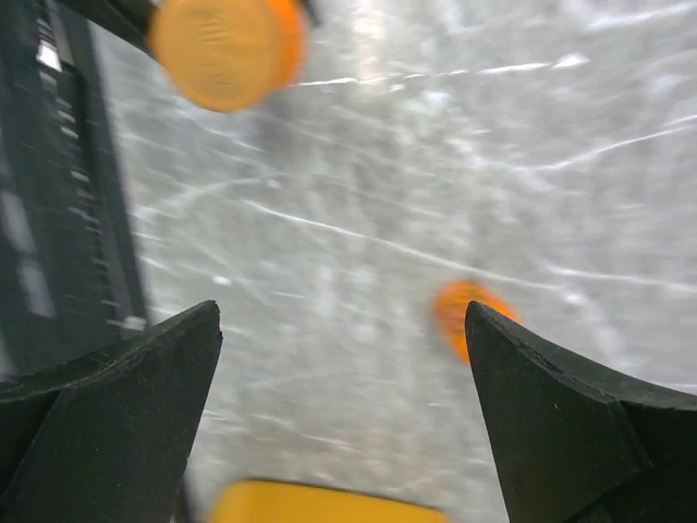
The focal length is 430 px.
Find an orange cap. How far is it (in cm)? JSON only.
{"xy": [225, 51], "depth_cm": 13.5}
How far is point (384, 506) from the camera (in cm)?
47.9
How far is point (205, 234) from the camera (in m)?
0.404
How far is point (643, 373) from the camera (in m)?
0.480
